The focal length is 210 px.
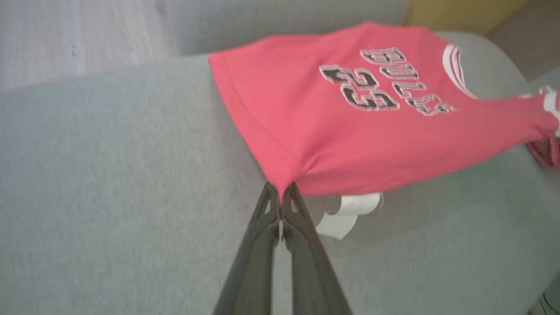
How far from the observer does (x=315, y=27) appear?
448mm

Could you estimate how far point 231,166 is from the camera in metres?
0.222

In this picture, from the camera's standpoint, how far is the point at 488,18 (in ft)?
1.769

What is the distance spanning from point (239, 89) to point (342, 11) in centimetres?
38.1

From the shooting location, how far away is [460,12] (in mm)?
503

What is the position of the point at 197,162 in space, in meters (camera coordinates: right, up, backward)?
(-0.084, 0.005, -0.217)

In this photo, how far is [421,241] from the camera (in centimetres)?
24.4

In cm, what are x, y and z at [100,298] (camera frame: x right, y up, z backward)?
(-14.5, -10.7, -16.5)

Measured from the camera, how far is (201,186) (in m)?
0.209

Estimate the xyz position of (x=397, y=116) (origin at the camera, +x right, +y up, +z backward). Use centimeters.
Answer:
(13.8, 6.0, -24.9)

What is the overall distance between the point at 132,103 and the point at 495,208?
0.495m

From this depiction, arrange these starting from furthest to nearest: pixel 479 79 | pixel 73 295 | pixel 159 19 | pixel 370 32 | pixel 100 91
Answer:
1. pixel 159 19
2. pixel 479 79
3. pixel 370 32
4. pixel 100 91
5. pixel 73 295

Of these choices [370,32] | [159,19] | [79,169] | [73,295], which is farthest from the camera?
[159,19]

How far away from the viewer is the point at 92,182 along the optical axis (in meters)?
0.192

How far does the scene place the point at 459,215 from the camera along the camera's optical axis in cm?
26.9

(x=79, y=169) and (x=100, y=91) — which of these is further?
(x=100, y=91)

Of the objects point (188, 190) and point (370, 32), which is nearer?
point (188, 190)

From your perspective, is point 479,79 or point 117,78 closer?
point 117,78

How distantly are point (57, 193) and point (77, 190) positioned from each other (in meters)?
0.016

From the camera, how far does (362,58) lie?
30.0cm

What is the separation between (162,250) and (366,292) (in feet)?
0.661

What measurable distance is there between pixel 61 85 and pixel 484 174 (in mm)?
563

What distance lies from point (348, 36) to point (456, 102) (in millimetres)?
181
